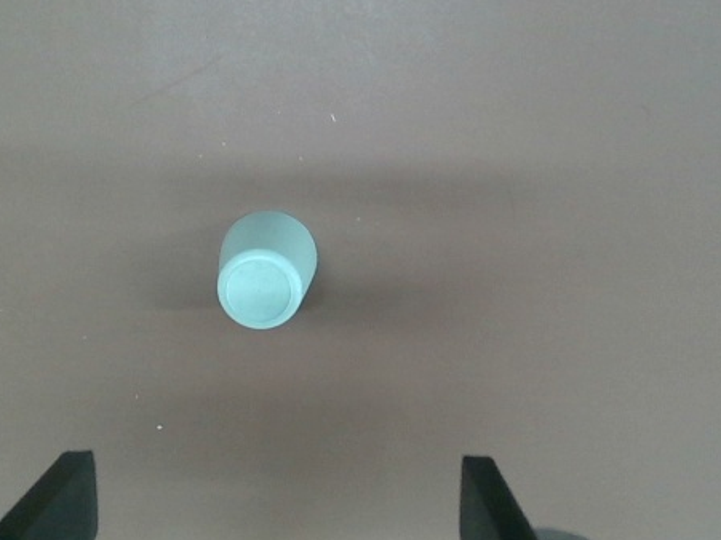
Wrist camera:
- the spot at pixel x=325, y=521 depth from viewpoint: 0.57 metres.
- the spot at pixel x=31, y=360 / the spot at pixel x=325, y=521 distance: 0.29 metres.
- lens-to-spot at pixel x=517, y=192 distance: 0.49 metres.
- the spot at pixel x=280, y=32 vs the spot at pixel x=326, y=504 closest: The spot at pixel x=280, y=32.
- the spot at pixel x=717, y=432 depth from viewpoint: 0.56 metres.
